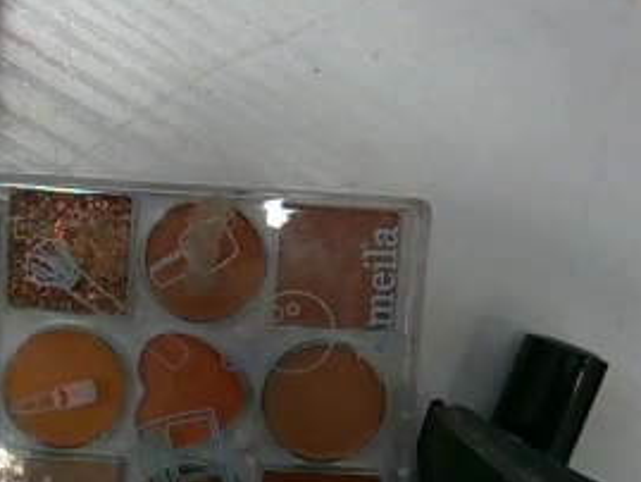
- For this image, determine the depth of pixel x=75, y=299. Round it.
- Roughly 5 inches
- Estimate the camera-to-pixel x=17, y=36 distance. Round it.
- Roughly 6 inches
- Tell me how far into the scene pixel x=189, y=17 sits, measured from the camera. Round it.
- Roughly 6 inches
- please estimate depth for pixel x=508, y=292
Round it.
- Roughly 6 inches
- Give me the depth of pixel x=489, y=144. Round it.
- Roughly 6 inches
